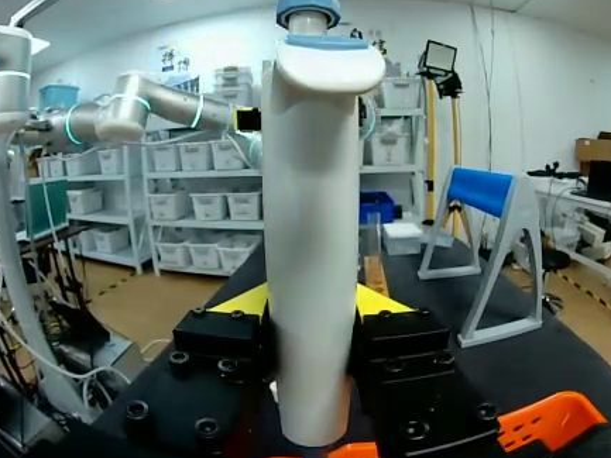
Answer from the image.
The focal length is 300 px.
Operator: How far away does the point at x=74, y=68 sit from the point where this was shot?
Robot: Around 2720 millimetres.
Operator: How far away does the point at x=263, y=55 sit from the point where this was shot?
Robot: Around 2475 millimetres.
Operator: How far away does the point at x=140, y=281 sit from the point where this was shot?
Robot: Around 2417 millimetres.
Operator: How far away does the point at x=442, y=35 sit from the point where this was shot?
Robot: Around 2200 millimetres.
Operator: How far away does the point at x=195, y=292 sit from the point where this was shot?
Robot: Around 2285 millimetres.
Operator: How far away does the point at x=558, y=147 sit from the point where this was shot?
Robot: Around 2290 millimetres.
